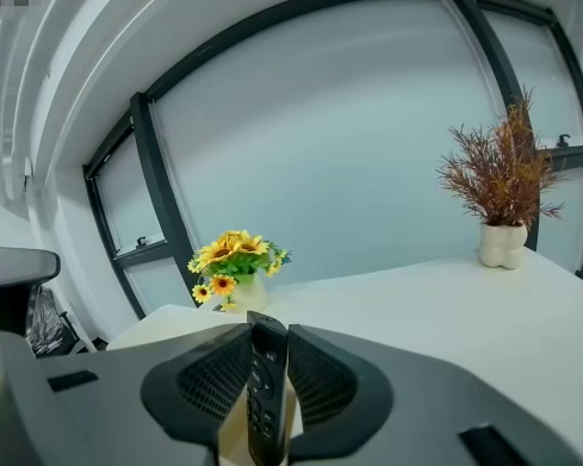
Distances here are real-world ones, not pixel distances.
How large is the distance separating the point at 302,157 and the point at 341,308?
56.1cm

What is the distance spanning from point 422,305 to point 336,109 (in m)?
0.670

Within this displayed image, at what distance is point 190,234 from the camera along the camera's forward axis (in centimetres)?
87.5

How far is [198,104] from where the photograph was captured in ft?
2.244

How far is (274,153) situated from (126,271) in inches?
58.96

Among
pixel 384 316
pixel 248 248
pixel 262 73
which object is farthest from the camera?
pixel 262 73

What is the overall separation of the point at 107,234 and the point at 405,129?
1.968 meters

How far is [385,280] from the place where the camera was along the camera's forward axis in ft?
1.137

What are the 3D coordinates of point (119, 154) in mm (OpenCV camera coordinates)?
(-1105, -532, 820)

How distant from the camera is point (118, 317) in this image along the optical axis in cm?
102.2

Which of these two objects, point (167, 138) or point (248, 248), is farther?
point (167, 138)

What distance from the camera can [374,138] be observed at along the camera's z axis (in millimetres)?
595

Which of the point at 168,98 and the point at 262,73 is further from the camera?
the point at 168,98

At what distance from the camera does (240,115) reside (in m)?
0.667

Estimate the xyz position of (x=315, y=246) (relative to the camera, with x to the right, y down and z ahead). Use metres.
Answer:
(0.101, 0.055, 0.758)

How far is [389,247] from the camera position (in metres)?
0.691

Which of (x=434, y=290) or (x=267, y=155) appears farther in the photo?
(x=267, y=155)

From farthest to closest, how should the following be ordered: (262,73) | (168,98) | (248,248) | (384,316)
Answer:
1. (168,98)
2. (262,73)
3. (248,248)
4. (384,316)

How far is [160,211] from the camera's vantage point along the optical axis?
30.51 inches

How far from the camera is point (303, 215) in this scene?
0.733 meters

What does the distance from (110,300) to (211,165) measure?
142.5 cm

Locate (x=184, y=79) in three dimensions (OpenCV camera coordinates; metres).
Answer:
(-0.520, -0.792, 0.654)

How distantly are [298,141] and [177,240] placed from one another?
744mm
